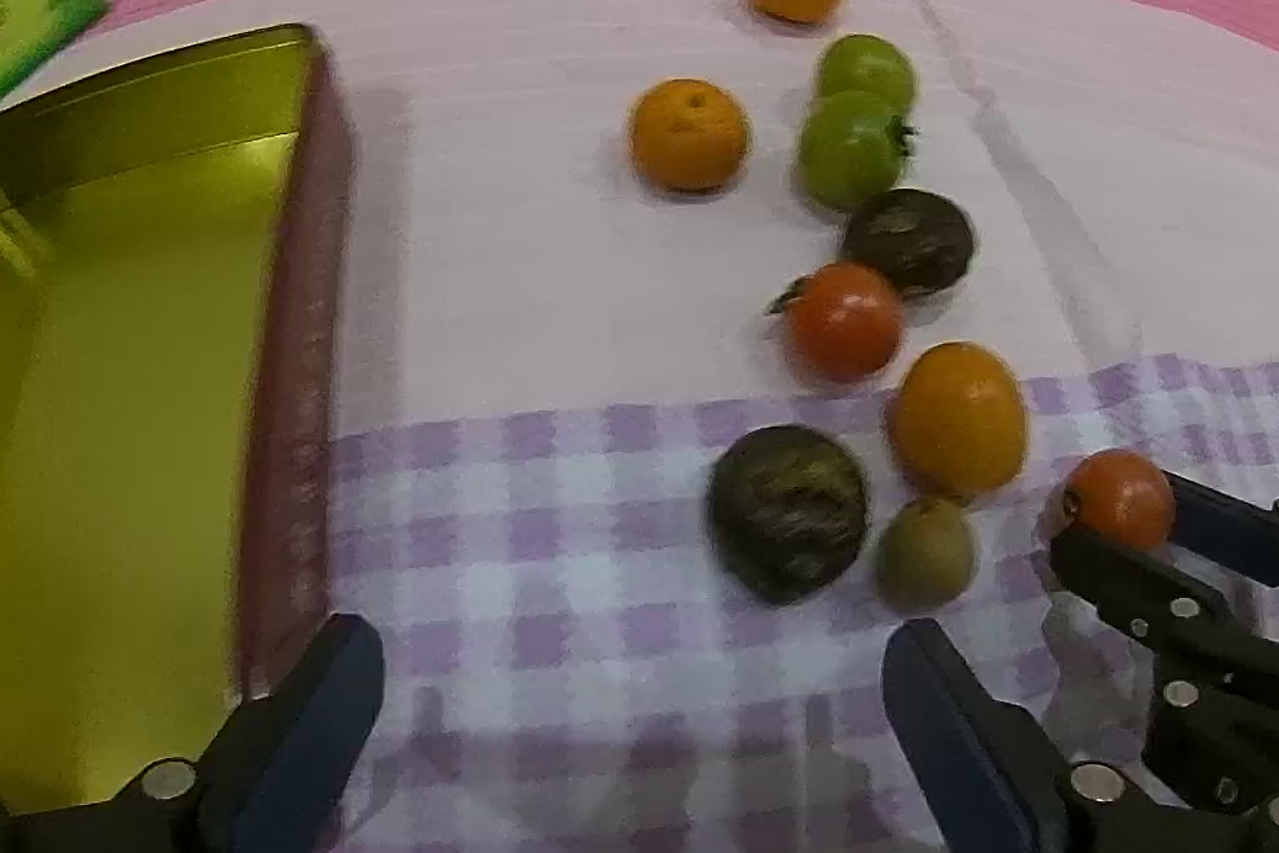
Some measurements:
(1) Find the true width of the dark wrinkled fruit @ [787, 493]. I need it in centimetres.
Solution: About 3.8 cm.
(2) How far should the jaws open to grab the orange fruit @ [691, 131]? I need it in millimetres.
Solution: About 35 mm.
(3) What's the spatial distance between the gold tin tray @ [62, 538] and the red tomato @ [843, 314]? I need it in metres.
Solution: About 0.226 m.
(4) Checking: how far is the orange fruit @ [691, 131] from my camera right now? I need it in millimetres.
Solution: About 210 mm.
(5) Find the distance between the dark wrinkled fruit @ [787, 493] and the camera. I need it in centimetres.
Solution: About 16.1 cm.
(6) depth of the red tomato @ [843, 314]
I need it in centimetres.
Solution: About 18.4 cm.
